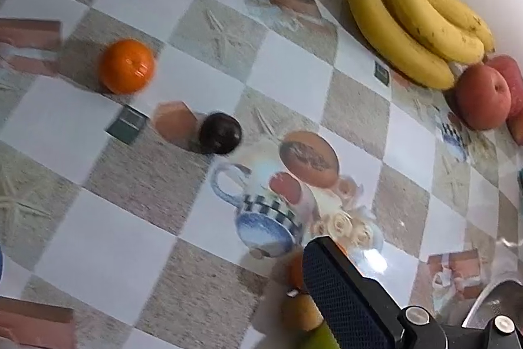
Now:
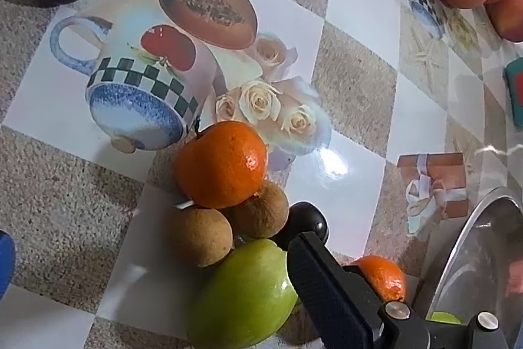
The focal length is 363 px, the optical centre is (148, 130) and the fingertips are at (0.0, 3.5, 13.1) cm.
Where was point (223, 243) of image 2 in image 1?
[315, 318]
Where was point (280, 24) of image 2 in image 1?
[353, 168]
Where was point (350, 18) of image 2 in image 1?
[399, 158]
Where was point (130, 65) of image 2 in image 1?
[262, 200]
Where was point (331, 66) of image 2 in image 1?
[385, 196]
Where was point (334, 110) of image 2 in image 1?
[385, 227]
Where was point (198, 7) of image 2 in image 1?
[303, 158]
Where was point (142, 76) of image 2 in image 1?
[270, 208]
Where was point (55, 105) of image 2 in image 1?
[214, 226]
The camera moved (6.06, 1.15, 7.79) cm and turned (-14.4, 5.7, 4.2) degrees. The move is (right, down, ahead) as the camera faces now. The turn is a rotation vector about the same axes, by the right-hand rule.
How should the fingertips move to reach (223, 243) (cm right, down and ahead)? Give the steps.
In image 1: (315, 318)
Lens distortion: too large to triangulate
Estimated depth ≈ 13.4 cm
Right of the camera ≈ 2.9 cm
Down from the camera ≈ 4.4 cm
Offset = (right, down, depth) - fingertips = (2.9, 4.4, 13.4) - (0.0, 3.5, 13.1) = (2.9, 0.9, 0.3) cm
Between the fingers? maybe
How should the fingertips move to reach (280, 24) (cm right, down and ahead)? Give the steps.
In image 1: (353, 168)
Lens distortion: too large to triangulate
Estimated depth ≈ 17.9 cm
Right of the camera ≈ 7.0 cm
Down from the camera ≈ -5.7 cm
Offset = (right, down, depth) - fingertips = (7.0, -5.7, 17.9) - (0.0, 3.5, 13.1) = (7.0, -9.2, 4.8) cm
Between the fingers? no
